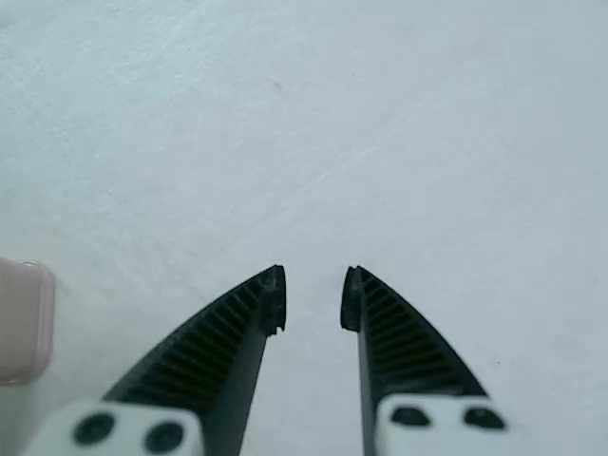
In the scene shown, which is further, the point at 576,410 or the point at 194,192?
the point at 194,192

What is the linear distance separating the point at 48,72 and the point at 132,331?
8.34 inches

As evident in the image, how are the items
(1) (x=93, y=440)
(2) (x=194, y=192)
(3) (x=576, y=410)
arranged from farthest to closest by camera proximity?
1. (2) (x=194, y=192)
2. (3) (x=576, y=410)
3. (1) (x=93, y=440)

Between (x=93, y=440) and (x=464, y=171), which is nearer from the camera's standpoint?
(x=93, y=440)

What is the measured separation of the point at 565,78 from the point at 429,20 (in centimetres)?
10.5

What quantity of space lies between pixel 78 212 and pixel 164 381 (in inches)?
9.31

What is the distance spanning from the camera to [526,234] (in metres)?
0.266

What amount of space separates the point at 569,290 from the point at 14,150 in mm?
377

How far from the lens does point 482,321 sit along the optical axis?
25.0 centimetres

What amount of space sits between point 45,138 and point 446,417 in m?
0.328

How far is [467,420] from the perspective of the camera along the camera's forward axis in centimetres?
7.7

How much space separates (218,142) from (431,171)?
0.146m

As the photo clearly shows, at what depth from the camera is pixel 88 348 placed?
0.255 meters

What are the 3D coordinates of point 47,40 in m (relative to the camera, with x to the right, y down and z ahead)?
(-0.207, -0.147, 0.335)

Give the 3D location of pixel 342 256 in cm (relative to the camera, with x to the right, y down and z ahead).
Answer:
(1.9, 1.7, 26.7)

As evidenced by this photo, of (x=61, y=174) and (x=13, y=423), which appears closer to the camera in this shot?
(x=13, y=423)

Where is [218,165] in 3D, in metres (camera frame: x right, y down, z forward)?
(-0.063, -0.043, 0.291)

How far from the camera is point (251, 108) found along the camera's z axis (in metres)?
0.305

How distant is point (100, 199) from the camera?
287mm

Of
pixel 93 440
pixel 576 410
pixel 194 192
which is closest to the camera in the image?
pixel 93 440

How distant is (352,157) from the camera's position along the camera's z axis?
0.948 feet

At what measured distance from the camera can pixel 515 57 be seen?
12.17 inches

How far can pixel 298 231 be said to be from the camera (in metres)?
0.273
